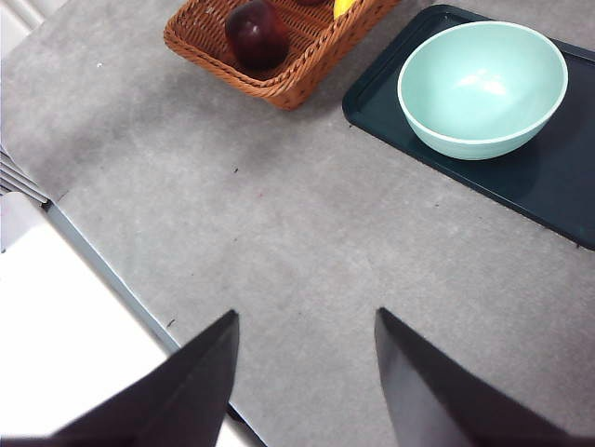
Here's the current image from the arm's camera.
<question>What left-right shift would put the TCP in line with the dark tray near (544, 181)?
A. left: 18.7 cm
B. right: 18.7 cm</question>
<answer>B. right: 18.7 cm</answer>
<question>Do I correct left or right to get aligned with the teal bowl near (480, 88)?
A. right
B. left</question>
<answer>A. right</answer>
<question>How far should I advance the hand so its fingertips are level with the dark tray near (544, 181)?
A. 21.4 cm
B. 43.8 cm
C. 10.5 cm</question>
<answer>A. 21.4 cm</answer>
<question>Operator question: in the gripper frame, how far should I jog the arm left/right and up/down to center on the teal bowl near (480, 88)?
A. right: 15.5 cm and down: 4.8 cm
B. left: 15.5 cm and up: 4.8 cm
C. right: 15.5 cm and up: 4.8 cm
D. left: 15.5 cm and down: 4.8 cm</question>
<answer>C. right: 15.5 cm and up: 4.8 cm</answer>
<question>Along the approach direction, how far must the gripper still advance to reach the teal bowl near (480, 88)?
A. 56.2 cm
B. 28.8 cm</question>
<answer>B. 28.8 cm</answer>
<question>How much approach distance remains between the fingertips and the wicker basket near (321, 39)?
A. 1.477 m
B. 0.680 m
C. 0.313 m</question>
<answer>C. 0.313 m</answer>
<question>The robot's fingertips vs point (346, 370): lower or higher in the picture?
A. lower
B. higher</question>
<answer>B. higher</answer>
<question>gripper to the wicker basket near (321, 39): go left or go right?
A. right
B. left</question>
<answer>A. right</answer>
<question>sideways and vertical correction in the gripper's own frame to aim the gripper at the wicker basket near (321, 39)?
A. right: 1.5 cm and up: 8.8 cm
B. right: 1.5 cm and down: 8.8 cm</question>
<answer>A. right: 1.5 cm and up: 8.8 cm</answer>
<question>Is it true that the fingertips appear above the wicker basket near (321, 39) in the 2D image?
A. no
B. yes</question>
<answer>A. no</answer>
